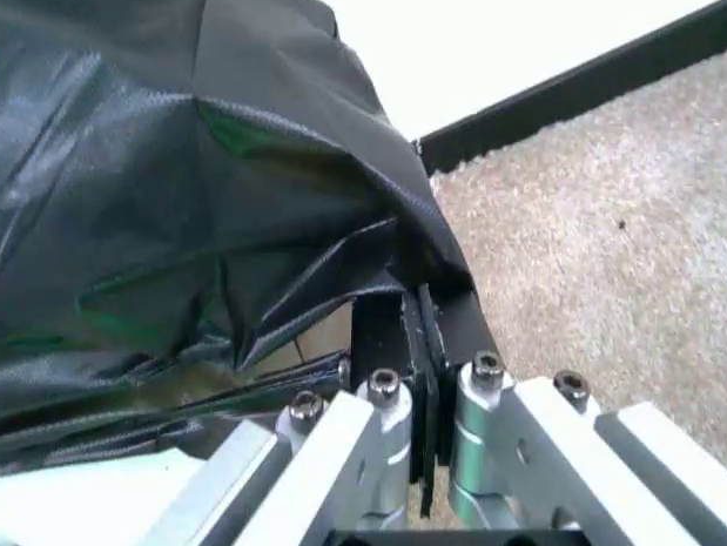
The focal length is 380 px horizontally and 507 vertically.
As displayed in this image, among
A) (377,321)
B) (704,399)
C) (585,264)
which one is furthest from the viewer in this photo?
(585,264)

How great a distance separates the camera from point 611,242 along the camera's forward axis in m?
0.403

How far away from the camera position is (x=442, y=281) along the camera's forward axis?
120 mm

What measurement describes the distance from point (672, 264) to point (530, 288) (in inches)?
5.12

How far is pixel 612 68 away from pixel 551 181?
131 mm

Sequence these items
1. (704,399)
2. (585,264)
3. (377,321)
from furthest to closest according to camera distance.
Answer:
1. (585,264)
2. (704,399)
3. (377,321)

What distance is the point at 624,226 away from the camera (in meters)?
0.407

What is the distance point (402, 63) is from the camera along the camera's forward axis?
0.443m

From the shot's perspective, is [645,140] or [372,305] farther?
[645,140]

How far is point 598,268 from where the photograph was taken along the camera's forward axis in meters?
0.393

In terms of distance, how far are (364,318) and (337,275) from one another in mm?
14

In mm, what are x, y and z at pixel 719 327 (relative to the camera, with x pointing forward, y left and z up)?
(331, -311, -35)

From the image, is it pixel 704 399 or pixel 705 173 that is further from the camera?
pixel 705 173

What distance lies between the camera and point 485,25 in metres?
0.427

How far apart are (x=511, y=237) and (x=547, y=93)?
6.09 inches

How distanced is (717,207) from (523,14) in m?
0.248

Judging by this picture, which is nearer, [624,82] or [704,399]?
[704,399]

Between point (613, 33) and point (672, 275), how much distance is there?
0.754ft

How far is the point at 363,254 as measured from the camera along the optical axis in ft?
0.382

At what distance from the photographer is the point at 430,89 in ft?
1.525

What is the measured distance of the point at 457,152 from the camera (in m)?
0.515

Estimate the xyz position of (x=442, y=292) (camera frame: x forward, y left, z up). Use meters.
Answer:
(0.120, -0.024, -0.005)

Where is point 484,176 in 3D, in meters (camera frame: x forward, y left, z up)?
(0.503, -0.159, 0.095)
